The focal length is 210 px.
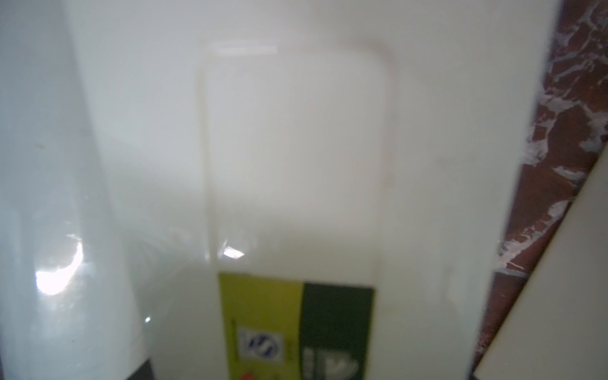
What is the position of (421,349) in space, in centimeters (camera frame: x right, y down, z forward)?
(6.3, 7.8, 11.0)

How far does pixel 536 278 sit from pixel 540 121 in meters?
0.10

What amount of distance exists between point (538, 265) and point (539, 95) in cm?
10.1

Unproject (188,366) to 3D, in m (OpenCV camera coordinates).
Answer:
(-0.032, 0.048, 0.061)

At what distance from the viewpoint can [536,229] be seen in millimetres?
135

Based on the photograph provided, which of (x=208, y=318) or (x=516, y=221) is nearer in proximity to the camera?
(x=208, y=318)

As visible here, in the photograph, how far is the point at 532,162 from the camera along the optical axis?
4.96 inches

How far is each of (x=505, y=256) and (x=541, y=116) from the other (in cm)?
8.2

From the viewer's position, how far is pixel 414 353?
11.3 centimetres

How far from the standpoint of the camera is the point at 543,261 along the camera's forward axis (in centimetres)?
13.9

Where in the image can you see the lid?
(296, 148)

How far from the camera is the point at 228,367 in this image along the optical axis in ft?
0.24

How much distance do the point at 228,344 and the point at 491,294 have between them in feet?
0.57

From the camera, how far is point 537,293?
0.14m

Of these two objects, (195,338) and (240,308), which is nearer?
(240,308)

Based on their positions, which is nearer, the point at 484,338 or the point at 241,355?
the point at 241,355

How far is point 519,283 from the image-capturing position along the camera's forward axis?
0.14m

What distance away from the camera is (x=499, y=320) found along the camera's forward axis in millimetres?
151
